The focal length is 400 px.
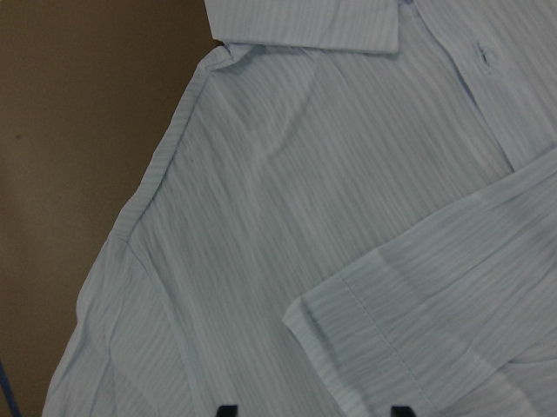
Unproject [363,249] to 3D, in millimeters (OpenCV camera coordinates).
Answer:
(49, 25, 237)

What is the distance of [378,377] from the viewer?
230 millimetres

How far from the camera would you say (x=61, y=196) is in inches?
12.59

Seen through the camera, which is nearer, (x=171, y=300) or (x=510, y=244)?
(x=510, y=244)

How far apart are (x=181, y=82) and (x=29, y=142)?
15.1 cm

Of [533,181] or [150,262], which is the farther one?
[150,262]

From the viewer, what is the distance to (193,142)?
0.913ft

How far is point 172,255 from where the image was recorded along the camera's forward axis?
28.3 centimetres

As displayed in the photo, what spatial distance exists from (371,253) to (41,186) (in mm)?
268

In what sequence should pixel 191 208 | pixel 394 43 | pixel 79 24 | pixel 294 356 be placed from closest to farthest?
pixel 394 43, pixel 294 356, pixel 191 208, pixel 79 24

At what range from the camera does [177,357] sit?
280 millimetres

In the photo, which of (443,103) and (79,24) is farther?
(79,24)

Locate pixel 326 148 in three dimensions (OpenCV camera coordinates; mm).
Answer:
(29, -36, 245)

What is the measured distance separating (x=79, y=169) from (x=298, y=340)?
212mm

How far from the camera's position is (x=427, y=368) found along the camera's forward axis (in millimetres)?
221

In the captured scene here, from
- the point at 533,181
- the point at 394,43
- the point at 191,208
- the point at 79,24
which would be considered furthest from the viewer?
the point at 79,24

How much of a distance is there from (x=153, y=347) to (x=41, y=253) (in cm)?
12.7

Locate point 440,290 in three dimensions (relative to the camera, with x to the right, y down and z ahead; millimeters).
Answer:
(88, 46, 220)

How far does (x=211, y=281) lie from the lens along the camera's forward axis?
271 mm

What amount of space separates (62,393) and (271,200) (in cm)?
23.3

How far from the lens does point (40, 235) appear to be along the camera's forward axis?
1.073 ft

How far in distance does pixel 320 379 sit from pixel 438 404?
0.07 meters

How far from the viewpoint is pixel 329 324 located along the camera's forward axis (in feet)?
0.79
